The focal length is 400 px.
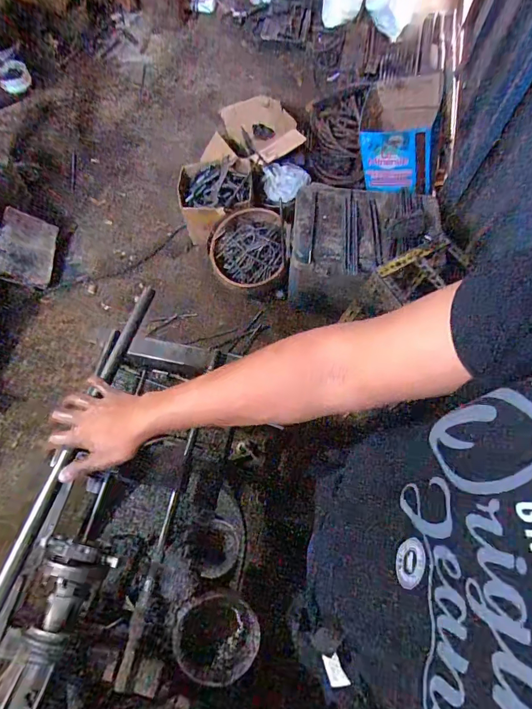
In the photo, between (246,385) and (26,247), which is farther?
(26,247)

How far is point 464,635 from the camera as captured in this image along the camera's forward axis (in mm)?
206

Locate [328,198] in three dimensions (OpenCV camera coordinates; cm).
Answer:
(20.6, -51.3, 131.0)

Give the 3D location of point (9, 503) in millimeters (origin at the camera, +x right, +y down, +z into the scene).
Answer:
(-879, 509, 1389)

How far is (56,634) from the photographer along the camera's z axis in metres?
0.54

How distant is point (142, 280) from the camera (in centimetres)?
166.1

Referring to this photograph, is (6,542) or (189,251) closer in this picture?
(6,542)

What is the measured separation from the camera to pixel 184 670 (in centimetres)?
58.9

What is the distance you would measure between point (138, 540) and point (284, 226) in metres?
1.20

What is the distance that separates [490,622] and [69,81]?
2.73 meters

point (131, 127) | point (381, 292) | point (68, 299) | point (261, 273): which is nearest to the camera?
point (381, 292)

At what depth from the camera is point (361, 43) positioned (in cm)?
211.1

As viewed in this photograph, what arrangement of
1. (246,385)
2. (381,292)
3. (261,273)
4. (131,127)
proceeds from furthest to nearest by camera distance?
(131,127), (261,273), (381,292), (246,385)

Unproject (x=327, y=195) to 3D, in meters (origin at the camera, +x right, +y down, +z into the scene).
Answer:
(0.205, -0.524, 1.314)

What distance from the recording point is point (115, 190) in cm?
185.1

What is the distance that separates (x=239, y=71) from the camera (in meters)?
2.38

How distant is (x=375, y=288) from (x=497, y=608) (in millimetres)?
948

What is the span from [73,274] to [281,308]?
2.921 feet

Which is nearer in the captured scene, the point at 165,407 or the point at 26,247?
the point at 165,407

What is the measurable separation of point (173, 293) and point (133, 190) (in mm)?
651

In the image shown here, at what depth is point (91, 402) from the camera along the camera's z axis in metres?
0.51

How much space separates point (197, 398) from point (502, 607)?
0.29 meters

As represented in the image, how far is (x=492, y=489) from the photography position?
205 mm
